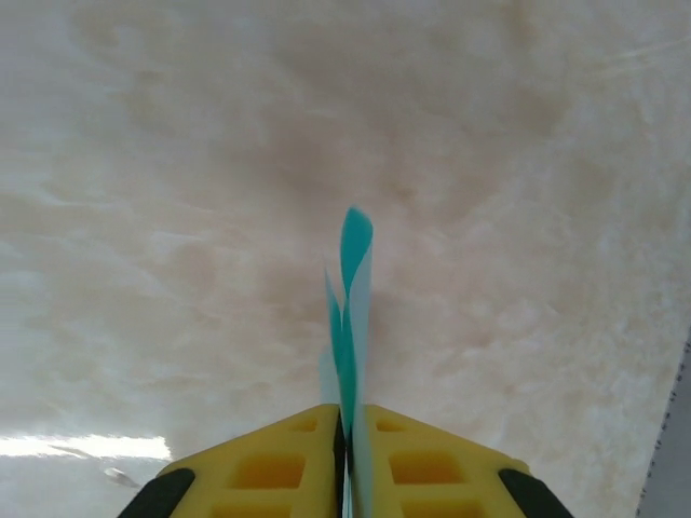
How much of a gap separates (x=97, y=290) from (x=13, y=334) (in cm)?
3.2

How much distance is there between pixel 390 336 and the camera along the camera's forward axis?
0.801ft

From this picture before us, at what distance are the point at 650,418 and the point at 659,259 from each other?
164mm

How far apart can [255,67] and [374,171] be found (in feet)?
0.249

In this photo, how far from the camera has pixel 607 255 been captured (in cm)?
33.6

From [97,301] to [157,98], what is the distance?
0.280 ft

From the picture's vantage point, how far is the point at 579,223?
0.313 m

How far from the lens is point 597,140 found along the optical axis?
30.8 centimetres

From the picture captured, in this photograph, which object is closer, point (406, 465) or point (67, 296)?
point (406, 465)

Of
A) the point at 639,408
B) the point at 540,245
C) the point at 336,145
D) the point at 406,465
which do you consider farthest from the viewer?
the point at 639,408

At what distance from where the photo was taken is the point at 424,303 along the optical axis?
25.3 cm

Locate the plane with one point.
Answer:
[348,313]

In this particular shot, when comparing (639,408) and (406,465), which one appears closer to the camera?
(406,465)

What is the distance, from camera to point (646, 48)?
1.040ft

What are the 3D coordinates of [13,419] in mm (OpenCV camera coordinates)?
(-129, 60, 163)

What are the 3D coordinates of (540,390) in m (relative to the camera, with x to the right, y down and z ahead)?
(0.149, 0.097, 0.322)

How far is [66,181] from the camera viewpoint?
15.9 cm

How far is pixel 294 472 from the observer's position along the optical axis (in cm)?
7.0
